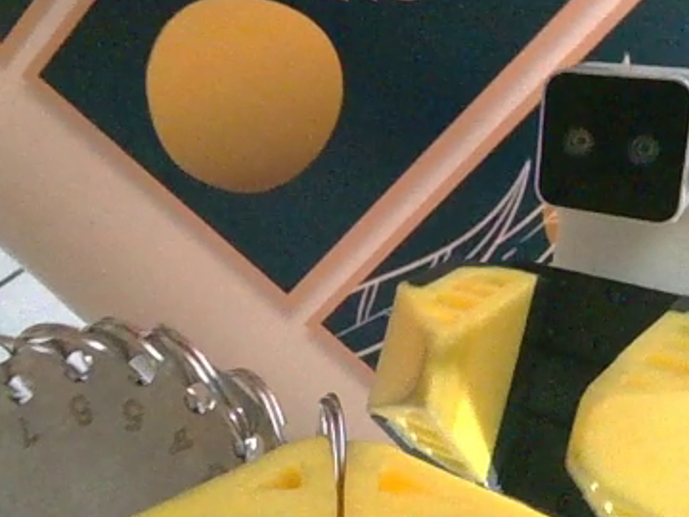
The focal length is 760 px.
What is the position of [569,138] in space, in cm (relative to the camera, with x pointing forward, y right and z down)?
(22.3, 6.6, -3.5)

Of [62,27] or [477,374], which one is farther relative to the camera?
[62,27]

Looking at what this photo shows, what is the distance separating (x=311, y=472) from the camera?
8.3 centimetres

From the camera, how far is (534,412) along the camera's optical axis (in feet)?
0.735

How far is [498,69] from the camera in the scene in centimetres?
64.5

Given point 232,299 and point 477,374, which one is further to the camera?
point 232,299

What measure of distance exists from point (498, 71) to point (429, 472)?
0.604 metres

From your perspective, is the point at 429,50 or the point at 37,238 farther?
the point at 37,238

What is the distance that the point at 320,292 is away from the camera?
2.366 ft

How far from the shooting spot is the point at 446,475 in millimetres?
82

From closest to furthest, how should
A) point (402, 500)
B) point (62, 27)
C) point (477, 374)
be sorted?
point (402, 500) → point (477, 374) → point (62, 27)

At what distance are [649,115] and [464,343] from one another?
89 millimetres

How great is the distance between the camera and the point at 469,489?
0.261 feet

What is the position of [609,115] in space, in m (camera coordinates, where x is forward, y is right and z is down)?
(0.215, 0.075, -0.041)

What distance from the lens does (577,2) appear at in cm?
62.3

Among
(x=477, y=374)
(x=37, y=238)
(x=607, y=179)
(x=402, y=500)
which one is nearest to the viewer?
(x=402, y=500)

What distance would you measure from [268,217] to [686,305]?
0.534m

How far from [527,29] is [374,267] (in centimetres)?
25.0

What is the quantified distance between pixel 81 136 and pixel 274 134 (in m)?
0.182

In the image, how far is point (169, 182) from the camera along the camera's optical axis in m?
0.698

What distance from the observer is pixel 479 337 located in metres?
0.182

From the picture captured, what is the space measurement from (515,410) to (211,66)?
51.9 centimetres

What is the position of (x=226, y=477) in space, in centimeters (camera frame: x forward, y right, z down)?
(8.3, -1.3, 2.3)
